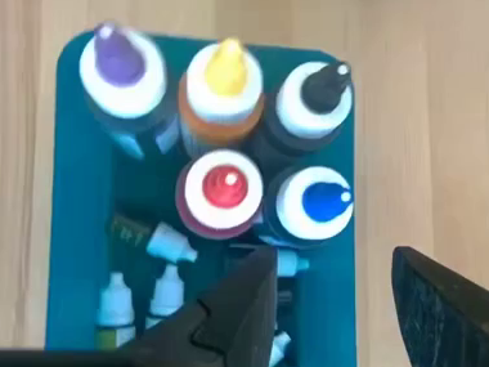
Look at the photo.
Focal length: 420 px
[INFO] fingertip-to-teal tray @ (62, 227) distance: 6.8 inches.
